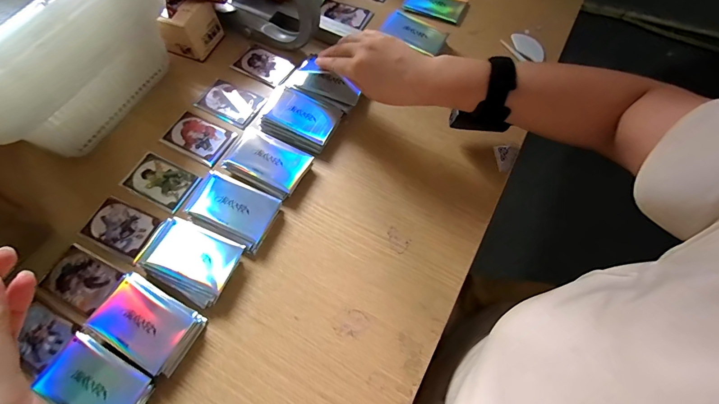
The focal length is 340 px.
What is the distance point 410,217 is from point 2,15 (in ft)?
2.14

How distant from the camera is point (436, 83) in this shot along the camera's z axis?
370 millimetres

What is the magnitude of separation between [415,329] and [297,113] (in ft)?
1.00

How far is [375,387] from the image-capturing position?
0.34 m

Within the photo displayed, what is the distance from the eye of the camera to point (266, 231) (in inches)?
15.91

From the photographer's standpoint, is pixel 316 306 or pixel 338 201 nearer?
pixel 316 306

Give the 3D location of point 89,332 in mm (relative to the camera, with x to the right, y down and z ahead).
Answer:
(-279, 135, 349)

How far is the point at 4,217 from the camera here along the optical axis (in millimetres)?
363

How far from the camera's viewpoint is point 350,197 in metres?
0.43

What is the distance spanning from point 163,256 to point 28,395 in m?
0.25

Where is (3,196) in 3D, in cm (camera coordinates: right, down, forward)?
(-45.8, -0.7, 43.6)

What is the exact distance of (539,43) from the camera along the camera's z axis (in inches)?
20.59

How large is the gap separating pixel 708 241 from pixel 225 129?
1.643ft

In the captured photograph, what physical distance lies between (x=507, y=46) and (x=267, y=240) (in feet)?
1.52

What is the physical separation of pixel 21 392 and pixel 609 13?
5.224 ft

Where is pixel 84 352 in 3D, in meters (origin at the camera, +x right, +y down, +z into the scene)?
(-0.277, 0.152, 0.341)

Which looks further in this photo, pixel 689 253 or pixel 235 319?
pixel 235 319

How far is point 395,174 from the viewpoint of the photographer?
1.448 feet

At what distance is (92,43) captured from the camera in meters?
0.39

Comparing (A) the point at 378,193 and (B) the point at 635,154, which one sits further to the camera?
(A) the point at 378,193

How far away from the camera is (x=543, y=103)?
0.34 meters

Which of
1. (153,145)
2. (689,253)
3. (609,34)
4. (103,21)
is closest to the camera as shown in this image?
(689,253)

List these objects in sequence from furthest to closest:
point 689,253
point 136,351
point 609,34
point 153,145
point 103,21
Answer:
1. point 609,34
2. point 153,145
3. point 103,21
4. point 136,351
5. point 689,253
